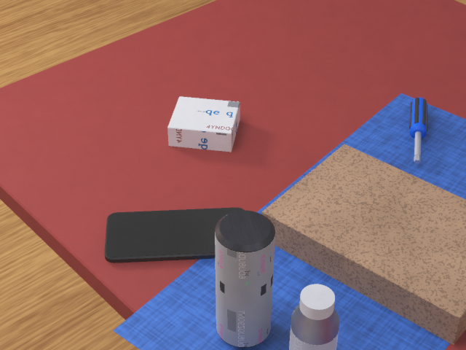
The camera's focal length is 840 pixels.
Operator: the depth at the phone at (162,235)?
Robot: 90.7 cm
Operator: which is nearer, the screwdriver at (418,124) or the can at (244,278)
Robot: the can
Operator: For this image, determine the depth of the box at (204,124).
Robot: 103.4 cm
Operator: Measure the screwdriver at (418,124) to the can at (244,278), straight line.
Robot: 41.6 cm
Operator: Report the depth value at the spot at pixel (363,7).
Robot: 133.7 cm
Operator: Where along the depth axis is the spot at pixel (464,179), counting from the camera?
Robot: 99.7 cm
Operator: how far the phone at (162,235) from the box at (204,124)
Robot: 18.4 cm
